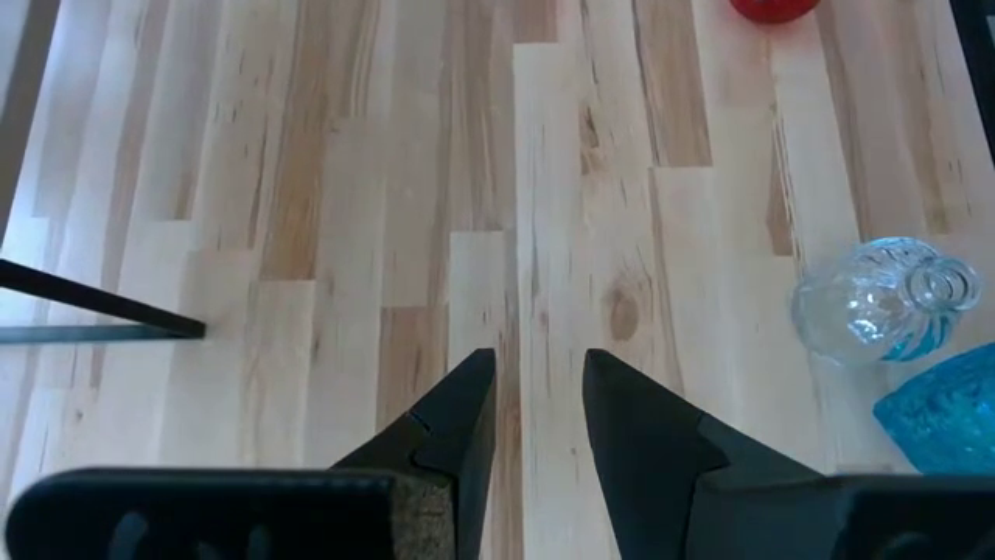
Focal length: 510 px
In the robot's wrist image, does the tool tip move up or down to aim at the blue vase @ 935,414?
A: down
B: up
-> A
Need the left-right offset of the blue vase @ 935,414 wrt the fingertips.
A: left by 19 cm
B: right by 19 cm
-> B
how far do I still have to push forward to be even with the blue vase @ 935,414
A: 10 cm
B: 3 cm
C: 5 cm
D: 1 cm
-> A
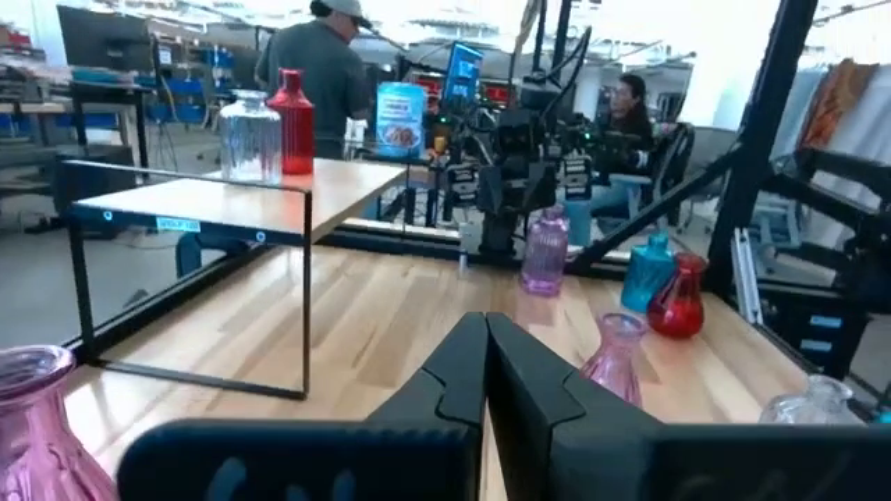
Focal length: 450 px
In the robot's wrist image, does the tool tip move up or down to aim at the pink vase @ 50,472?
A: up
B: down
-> B
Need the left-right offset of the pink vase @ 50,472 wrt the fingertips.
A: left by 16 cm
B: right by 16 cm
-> A
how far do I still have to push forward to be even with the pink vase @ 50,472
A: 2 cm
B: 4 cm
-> B
